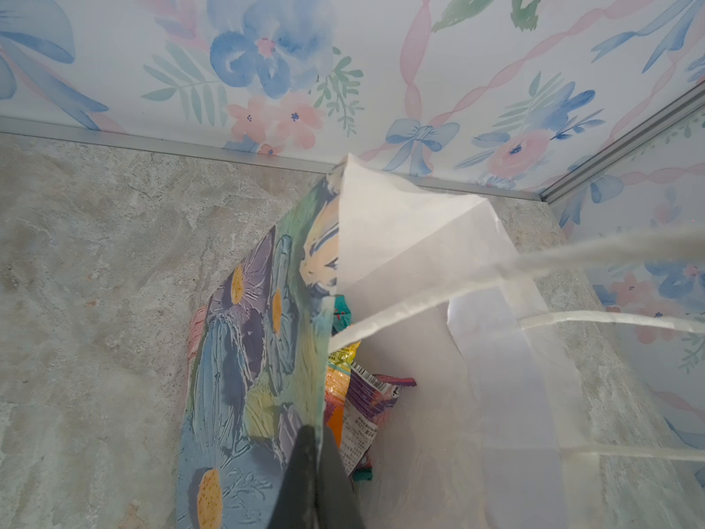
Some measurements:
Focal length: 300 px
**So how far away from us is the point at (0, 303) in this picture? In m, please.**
0.237

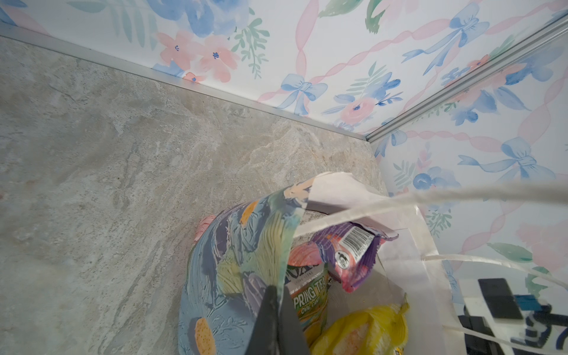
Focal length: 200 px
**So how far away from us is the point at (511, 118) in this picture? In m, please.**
0.597

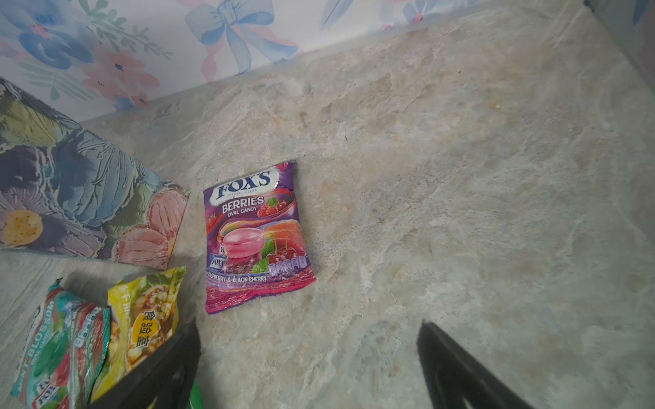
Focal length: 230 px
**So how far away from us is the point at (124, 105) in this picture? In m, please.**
0.500

